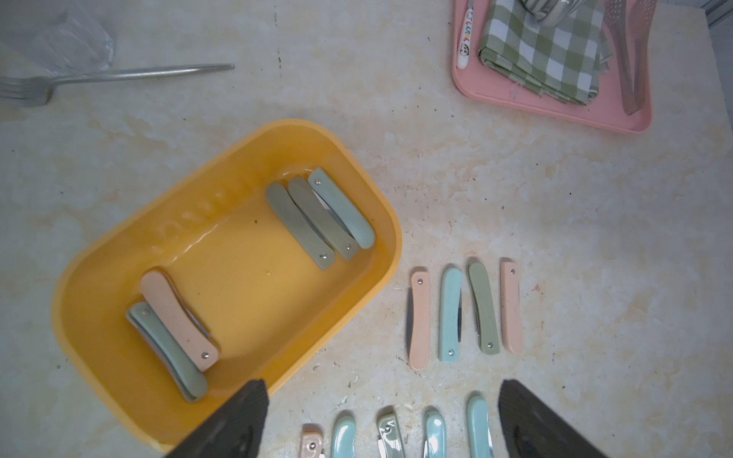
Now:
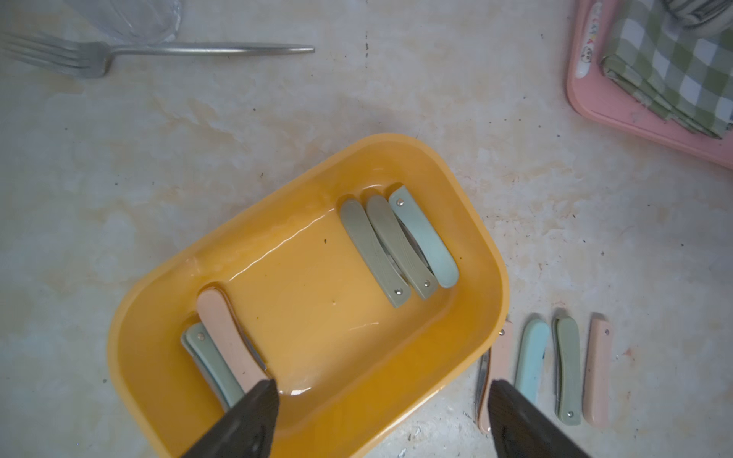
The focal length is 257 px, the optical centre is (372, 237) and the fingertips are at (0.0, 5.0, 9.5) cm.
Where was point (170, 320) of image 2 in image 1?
[115, 301]
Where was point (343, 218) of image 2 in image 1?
[268, 199]
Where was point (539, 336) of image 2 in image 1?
[452, 281]
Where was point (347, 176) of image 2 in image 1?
[266, 162]
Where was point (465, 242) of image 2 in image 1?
[373, 207]
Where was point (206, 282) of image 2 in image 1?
[148, 266]
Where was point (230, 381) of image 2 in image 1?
[175, 348]
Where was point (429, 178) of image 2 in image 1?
[335, 157]
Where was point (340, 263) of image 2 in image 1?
[270, 239]
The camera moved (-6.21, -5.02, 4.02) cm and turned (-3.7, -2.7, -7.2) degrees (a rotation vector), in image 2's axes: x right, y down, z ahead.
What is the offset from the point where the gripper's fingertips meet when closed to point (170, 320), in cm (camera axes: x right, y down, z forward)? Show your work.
Same point in image 1: (115, 301)
Lens distortion: small
Corrected for the turn = (115, 301) rotated by (3.7, 2.7, 7.2) degrees = (136, 251)
Shift in y = 251 − 320 = -69 px
Pixels from centre = 251 − 237 = 14 px
Depth = (focal length × move down − pixels from centre × move ahead) ÷ shift = (257 × (-5.02) − 14 × 4.02) ÷ (-69) = (-1290.14 − 56.28) ÷ (-69) = -1346.42 ÷ (-69) = 19.5 cm
Right of the camera ≈ -15.4 cm
Down from the camera ≈ 5.9 cm
From the fingertips = (right, down, depth) − fingertips = (-15.4, 5.9, 19.5) − (0.0, 5.0, 9.5) = (-15.4, 0.9, 10.0) cm
Between the fingers? no
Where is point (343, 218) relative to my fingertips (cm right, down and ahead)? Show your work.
Same point in image 1: (268, 199)
Lens distortion: small
Corrected for the turn = (268, 199) rotated by (3.7, 2.7, 7.2) degrees = (287, 171)
Shift in x = 287 − 343 = -56 px
Pixels from centre = 287 − 372 = -85 px
Depth = (focal length × move right − pixels from centre × move ahead) ÷ shift = (257 × (-6.21) − (-85) × 4.02) ÷ (-56) = (-1595.97 − (-341.7)) ÷ (-56) = -1254.27 ÷ (-56) = 22.4 cm
Right of the camera = (x − centre x) × depth ÷ focal length = (343 − 372) × 22.4 ÷ 257 = -2.5 cm
Down from the camera = (y − centre y) × depth ÷ focal length = (218 − 237) × 22.4 ÷ 257 = -1.7 cm
From the fingertips = (right, down, depth) − fingertips = (-2.5, -1.7, 22.4) − (0.0, 5.0, 9.5) = (-2.5, -6.7, 12.9) cm
Between the fingers? no
